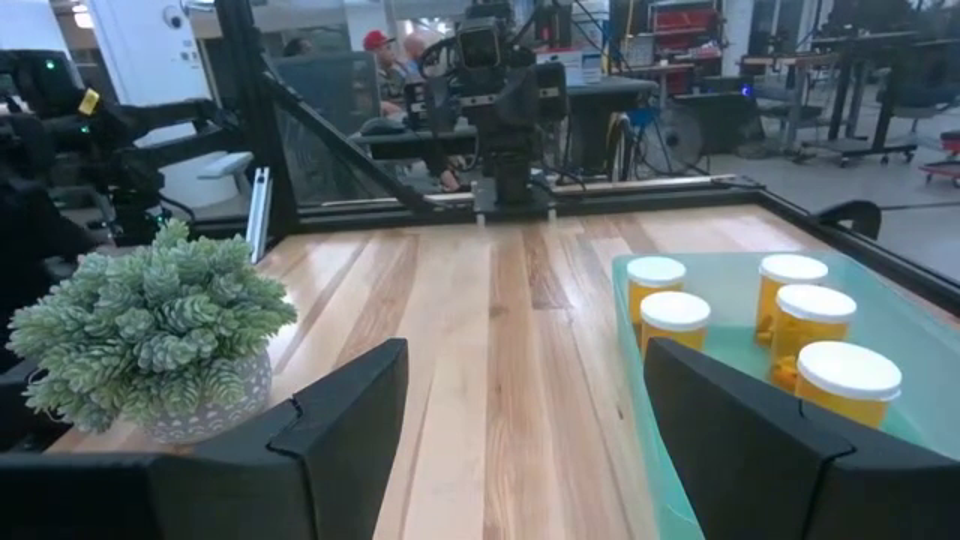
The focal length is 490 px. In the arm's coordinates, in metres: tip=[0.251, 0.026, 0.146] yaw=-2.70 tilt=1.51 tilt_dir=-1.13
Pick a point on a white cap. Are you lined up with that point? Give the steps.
White cap: at (851, 372)
Spot straight below the gripper: below the image
Offset right in the image ≈ 0.183 m
Offset up in the image ≈ 0.121 m
Image right, in the arm's axes = (cos(yaw), sin(yaw)) = (cos(-2.70), sin(-2.70)) = (-0.904, -0.427)
Image up, in the arm's axes = (-sin(yaw), cos(yaw)) = (0.427, -0.904)
Move = offset right × image right + offset up × image up = 0.183 × (-0.904, -0.427) + 0.121 × (0.427, -0.904) = (-0.114, -0.188) m
New position = tip + move = (0.251, 0.026) + (-0.114, -0.188) = (0.137, -0.162) m
Length of the move = √((-0.114)² + (-0.188)²) = 0.220 m
Lined up (within 0.02 m)? 0.220 ≥ 0.02, so no
